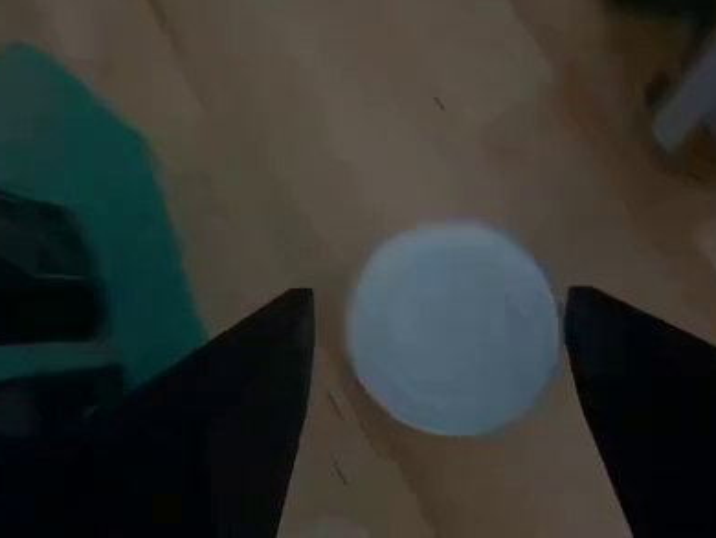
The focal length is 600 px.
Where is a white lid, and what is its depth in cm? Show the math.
Position in the image: (454, 327)
Edges: (454, 223), (454, 436)
Size in the image = 436 - 223 = 213 px
Physical size ≈ 4.4 cm
Depth = focal length * physical size / size in the image = 600 * 4.4 / 213 = 12.4 cm
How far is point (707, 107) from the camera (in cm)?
16.3
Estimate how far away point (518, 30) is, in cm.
24.6
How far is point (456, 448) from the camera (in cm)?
22.5
